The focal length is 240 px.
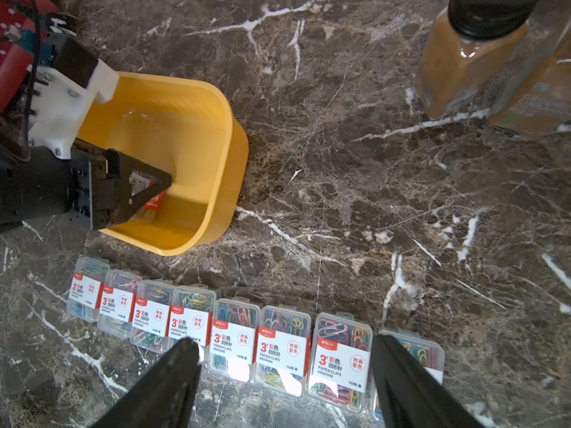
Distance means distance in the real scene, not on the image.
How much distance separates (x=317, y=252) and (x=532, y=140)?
8.34 inches

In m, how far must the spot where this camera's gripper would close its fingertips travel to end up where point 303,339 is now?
0.14

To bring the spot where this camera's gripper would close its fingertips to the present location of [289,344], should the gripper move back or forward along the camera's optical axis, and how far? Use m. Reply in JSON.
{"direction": "forward", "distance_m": 0.131}

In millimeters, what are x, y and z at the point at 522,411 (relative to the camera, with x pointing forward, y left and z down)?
(194, -192, 149)

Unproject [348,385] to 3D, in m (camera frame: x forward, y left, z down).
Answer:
(0.210, -0.055, 0.140)

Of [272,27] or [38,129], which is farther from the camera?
[272,27]

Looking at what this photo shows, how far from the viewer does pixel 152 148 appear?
324 millimetres

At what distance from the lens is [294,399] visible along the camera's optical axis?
0.25 meters

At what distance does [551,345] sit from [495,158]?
0.489 ft

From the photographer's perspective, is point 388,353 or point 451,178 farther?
point 451,178

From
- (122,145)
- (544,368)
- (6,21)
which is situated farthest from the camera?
(6,21)

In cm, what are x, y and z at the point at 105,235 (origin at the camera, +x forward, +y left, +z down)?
(34.2, 25.7, 2.9)

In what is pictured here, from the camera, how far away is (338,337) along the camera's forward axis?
0.712 ft

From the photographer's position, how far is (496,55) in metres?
0.15

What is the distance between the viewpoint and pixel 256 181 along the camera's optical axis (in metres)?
0.28

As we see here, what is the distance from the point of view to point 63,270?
1.181 ft

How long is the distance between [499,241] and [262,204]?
22.6 centimetres

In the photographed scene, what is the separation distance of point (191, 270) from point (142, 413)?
0.811 ft

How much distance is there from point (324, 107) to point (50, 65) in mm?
246

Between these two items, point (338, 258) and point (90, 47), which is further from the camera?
point (90, 47)

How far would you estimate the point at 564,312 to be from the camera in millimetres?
192

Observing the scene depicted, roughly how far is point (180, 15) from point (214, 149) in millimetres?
204

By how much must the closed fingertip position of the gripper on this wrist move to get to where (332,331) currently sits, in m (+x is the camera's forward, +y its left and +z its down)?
(0.124, -0.042, 0.050)

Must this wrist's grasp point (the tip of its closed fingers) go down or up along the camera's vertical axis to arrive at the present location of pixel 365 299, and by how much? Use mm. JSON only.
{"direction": "down", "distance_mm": 28}

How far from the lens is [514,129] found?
0.666 feet

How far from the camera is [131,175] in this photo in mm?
260

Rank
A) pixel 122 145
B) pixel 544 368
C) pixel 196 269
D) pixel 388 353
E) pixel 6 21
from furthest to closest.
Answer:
1. pixel 6 21
2. pixel 122 145
3. pixel 196 269
4. pixel 544 368
5. pixel 388 353
